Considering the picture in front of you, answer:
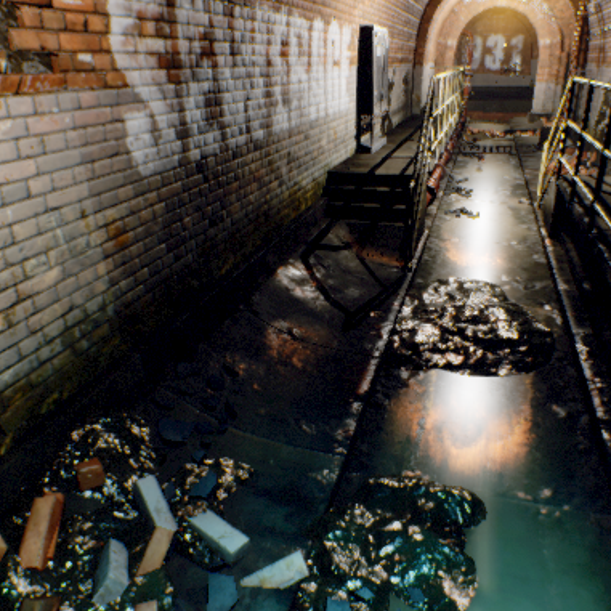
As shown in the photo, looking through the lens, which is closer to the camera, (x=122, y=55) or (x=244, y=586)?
(x=244, y=586)

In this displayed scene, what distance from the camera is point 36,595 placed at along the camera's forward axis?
7.29 ft

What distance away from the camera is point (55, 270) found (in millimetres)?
2882

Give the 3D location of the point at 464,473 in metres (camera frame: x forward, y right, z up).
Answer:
(3.24, 1.05, -1.10)

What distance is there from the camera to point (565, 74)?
59.9 feet

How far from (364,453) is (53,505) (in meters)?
1.85

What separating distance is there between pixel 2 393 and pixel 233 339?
5.96 feet

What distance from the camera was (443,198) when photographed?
986 centimetres

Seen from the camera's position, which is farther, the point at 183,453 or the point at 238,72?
the point at 238,72

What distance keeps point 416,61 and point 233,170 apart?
39.0ft

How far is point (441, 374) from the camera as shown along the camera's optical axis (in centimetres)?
429

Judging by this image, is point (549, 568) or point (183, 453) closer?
point (549, 568)

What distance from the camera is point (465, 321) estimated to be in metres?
4.97

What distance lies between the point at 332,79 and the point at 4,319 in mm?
5837

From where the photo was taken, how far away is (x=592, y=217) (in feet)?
14.5

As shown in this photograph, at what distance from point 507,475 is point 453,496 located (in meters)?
0.56

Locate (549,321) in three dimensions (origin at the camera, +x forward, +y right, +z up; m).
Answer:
(5.04, 2.53, -0.17)

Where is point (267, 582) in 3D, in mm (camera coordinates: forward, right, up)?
(2517, -172, -1349)

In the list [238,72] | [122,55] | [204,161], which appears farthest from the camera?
[238,72]

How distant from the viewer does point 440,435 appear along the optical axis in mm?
3594

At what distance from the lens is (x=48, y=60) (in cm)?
267

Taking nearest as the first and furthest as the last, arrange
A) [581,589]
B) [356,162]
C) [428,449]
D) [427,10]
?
[581,589] → [428,449] → [356,162] → [427,10]

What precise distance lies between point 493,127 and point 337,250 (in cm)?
1681
